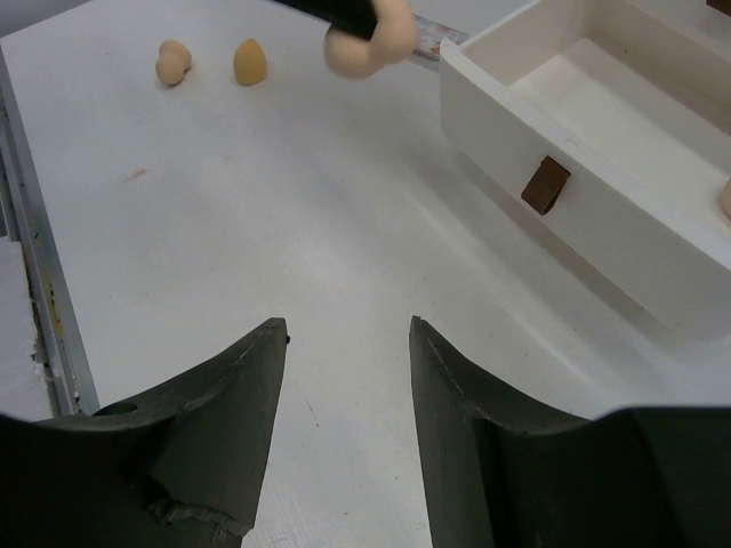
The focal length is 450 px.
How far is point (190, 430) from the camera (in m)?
0.070
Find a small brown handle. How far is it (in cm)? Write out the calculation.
Location: (546, 183)
Endpoints: (532, 207), (559, 164)
Apparent span = sqrt((559 - 532)^2 + (207 - 164)^2) = 51 px
True span ≈ 3.4 cm
Distance from the camera = focal length * true span / apparent span = 450 * 3.4 / 51 = 30.0 cm
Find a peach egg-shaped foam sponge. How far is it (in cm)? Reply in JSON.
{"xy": [354, 57], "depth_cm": 24.6}
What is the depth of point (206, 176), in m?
0.492
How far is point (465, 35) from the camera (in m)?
0.538
